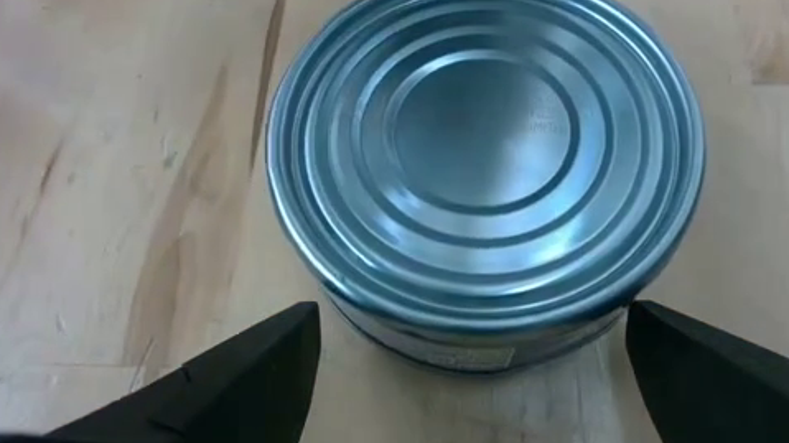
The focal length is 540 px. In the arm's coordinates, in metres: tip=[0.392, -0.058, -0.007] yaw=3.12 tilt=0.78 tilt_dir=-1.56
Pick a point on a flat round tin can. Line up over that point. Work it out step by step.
Flat round tin can: at (485, 173)
Where the gripper would land: (477, 320)
Offset right in the image ≈ 0.002 m
Offset up in the image ≈ 0.020 m
Image right, in the arm's axes = (cos(yaw), sin(yaw)) = (cos(3.12), sin(3.12)) = (-1.000, 0.022)
Image up, in the arm's axes = (-sin(yaw), cos(yaw)) = (-0.022, -1.000)
Move = offset right × image right + offset up × image up = 0.002 × (-1.000, 0.022) + 0.020 × (-0.022, -1.000) = (-0.002, -0.020) m
Goal = tip + move = (0.392, -0.058) + (-0.002, -0.020) = (0.390, -0.078) m
Distance to move = √((-0.002)² + (-0.020)²) = 0.02010 m
Lined up to begin with (within 0.02 m)? 0.02010 ≥ 0.02, so no
